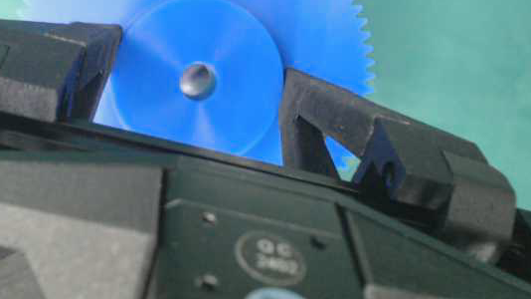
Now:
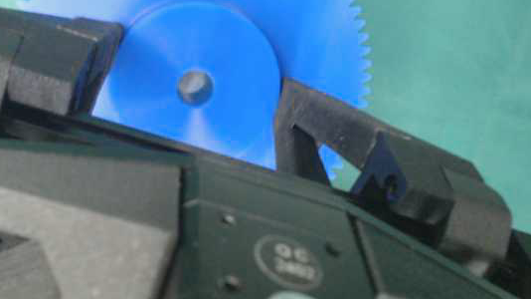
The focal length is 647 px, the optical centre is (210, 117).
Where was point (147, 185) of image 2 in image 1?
moved
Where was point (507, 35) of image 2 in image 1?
out of view
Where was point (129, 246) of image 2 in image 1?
moved
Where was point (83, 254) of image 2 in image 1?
moved
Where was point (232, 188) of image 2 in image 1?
moved
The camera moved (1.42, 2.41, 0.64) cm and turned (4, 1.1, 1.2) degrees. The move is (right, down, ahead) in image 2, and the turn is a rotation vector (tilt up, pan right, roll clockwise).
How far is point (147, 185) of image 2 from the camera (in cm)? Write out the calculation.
Match in image 1: it moved, so can't triangulate
Depth by eye ≈ 9.8 cm
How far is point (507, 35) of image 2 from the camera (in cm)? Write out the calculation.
Match in image 1: out of view, so can't triangulate
Depth by eye ≈ 29.3 cm
